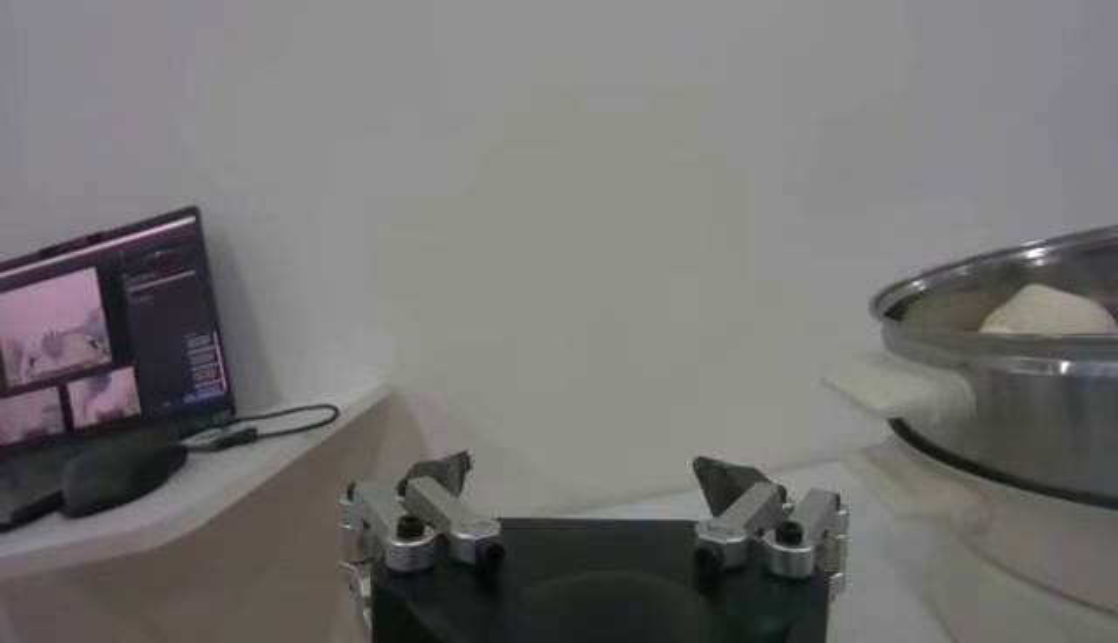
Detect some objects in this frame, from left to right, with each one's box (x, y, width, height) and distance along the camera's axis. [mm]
black laptop: [0, 208, 234, 323], 700 mm
black computer mouse: [61, 442, 126, 75], 416 mm
metal steamer pot: [825, 227, 293, 386], 260 mm

